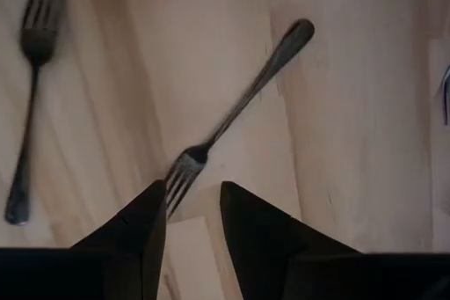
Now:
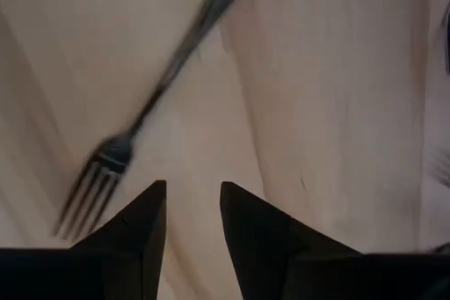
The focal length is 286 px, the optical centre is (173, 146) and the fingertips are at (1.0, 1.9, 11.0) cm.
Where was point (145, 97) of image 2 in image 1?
[220, 121]
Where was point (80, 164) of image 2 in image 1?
[170, 164]
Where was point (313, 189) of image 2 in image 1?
[339, 206]
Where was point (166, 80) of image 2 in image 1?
[236, 110]
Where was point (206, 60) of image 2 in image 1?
[265, 99]
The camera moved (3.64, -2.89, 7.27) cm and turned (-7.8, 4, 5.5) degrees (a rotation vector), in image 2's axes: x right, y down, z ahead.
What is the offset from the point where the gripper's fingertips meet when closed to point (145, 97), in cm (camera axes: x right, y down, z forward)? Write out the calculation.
Match in image 1: (220, 121)
Lens distortion: small
With the camera's turn undone = (220, 121) rotated by (7.8, -4, -5.5) degrees = (196, 78)
Shift in x = 196 − 145 = 51 px
Pixels from centre = 196 − 173 = 23 px
Depth = (focal length × move right − pixels from centre × move ahead) / shift = (286 × 3.64 − 23 × 7.27) / 51 = (1041.04 − 167.21) / 51 = 873.83 / 51 = 17.1 cm
Right of the camera = (x − centre x) × depth / focal length = (145 − 173) × 17.1 / 286 = -1.7 cm
Down from the camera = (y − centre y) × depth / focal length = (97 − 146) × 17.1 / 286 = -2.9 cm
Offset = (right, down, depth) − fingertips = (-1.7, -2.9, 17.1) − (1.0, 1.9, 11.0) = (-2.7, -4.8, 6.1) cm
Would the fingertips close on that exact spot? no
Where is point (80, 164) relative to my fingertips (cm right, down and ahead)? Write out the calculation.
Match in image 1: (170, 164)
Lens distortion: small
With the camera's turn undone = (170, 164) rotated by (7.8, -4, -5.5) degrees = (150, 126)
Shift in x = 150 − 80 = 70 px
Pixels from centre = 150 − 173 = -23 px
Depth = (focal length × move right − pixels from centre × move ahead) / shift = (286 × 3.64 − (-23) × 7.27) / 70 = (1041.04 − (-167.21)) / 70 = 1208.25 / 70 = 17.3 cm
Right of the camera = (x − centre x) × depth / focal length = (80 − 173) × 17.3 / 286 = -5.6 cm
Down from the camera = (y − centre y) × depth / focal length = (164 − 146) × 17.3 / 286 = 1.1 cm
Offset = (right, down, depth) − fingertips = (-5.6, 1.1, 17.3) − (1.0, 1.9, 11.0) = (-6.6, -0.8, 6.3) cm
Would the fingertips close on that exact spot? no
